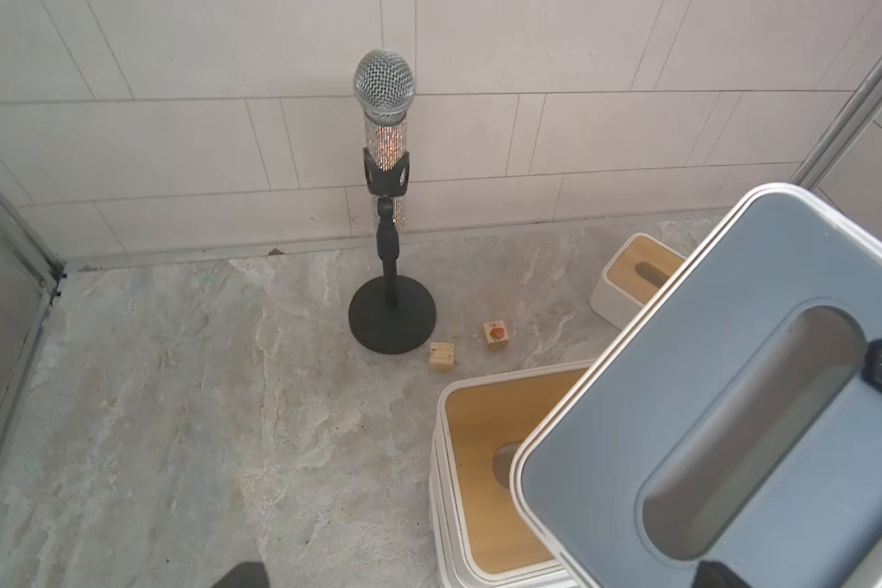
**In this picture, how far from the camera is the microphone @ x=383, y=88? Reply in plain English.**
Around 37.5 centimeters.

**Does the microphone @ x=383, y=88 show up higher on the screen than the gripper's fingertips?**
Yes.

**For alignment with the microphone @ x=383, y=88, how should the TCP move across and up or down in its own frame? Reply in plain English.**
Move 8.1 centimeters to the left and 7.2 centimeters up to align with the microphone @ x=383, y=88.

